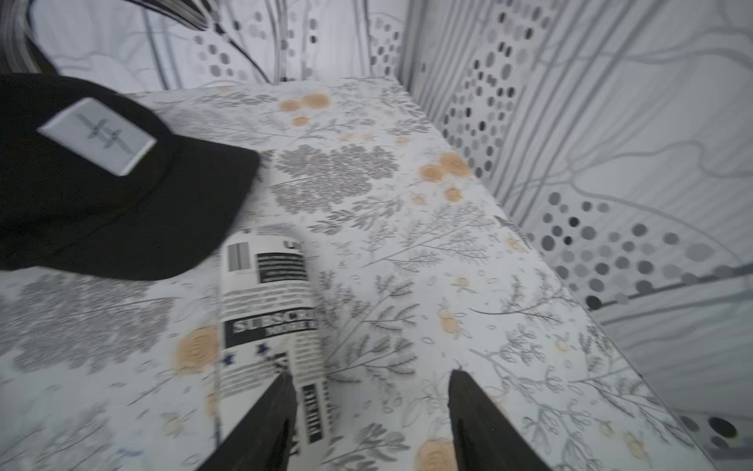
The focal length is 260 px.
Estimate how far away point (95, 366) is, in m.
0.174
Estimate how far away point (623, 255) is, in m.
0.250
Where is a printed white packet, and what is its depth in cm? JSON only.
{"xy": [269, 310], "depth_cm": 17.2}
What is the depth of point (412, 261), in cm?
24.5
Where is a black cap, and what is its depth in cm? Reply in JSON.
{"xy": [102, 183], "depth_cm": 19.9}
